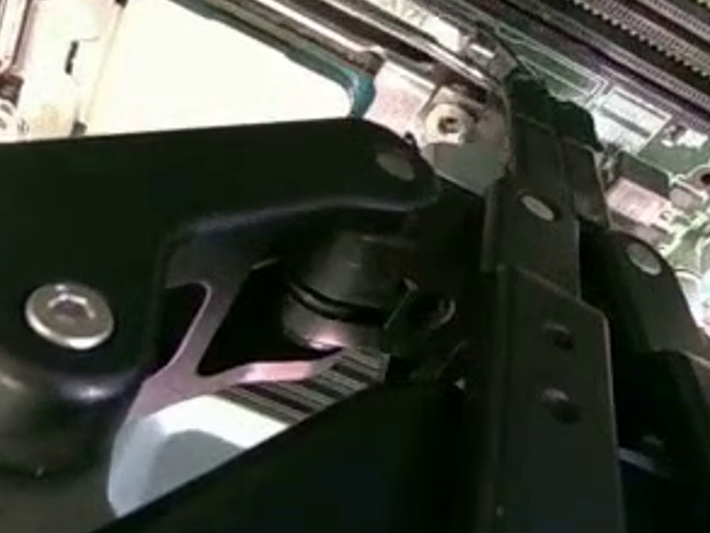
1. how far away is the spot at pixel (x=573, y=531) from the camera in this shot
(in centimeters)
about 6.9 centimeters
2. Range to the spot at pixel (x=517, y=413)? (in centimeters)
about 7.8 centimeters
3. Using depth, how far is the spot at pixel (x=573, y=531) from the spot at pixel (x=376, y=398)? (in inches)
about 0.9 inches
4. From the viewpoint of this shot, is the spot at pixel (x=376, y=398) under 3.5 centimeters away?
nope
